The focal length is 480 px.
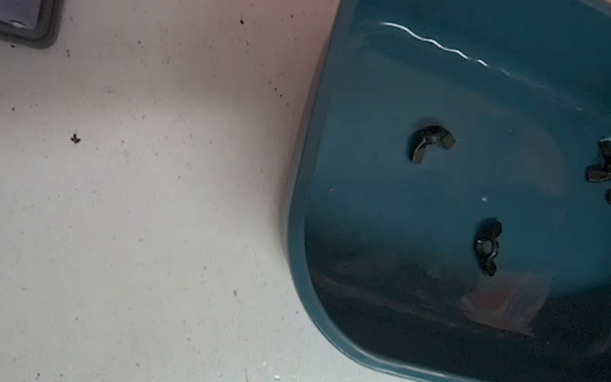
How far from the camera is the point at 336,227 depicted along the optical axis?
0.24 metres

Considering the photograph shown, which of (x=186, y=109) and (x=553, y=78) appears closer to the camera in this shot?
(x=186, y=109)

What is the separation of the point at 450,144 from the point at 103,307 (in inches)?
7.26

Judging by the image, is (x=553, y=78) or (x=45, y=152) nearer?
(x=45, y=152)

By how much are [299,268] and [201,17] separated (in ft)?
0.41

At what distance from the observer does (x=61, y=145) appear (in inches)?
8.07

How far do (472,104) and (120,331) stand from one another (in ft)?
0.68

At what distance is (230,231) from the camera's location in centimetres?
22.5

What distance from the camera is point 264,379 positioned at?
229 millimetres

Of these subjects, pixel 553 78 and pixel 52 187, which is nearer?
pixel 52 187

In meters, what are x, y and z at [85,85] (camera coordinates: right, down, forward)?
(-0.096, -0.043, 0.208)

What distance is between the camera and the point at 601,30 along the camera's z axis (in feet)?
0.72

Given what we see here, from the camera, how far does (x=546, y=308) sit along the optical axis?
0.27m

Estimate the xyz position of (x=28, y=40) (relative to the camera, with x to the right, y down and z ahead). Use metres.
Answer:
(-0.113, -0.058, 0.194)

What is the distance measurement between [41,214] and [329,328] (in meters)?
0.13

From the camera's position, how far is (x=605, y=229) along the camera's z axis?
28.6 centimetres

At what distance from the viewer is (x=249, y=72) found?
0.23 metres

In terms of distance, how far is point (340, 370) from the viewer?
9.45 inches

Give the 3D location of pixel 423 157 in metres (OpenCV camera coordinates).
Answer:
(0.062, -0.017, 0.251)

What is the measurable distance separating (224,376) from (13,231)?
10.8 centimetres

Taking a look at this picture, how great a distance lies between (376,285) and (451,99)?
102 millimetres
